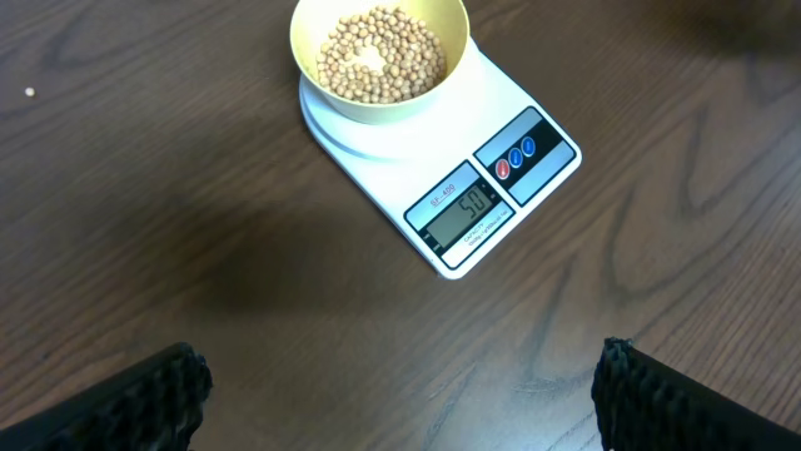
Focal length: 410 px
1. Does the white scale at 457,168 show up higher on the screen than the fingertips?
Yes.
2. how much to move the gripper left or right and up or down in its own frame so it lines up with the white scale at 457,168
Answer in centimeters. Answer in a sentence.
To center the white scale at 457,168 on the tool axis, the gripper moves 4.1 cm right and 2.4 cm down.
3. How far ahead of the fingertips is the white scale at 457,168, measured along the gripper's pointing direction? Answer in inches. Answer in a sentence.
In the pointing direction, the distance still to close between the jaws and the white scale at 457,168 is 8.8 in.
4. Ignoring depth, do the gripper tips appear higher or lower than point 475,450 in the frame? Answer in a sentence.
The gripper tips are higher in the frame.
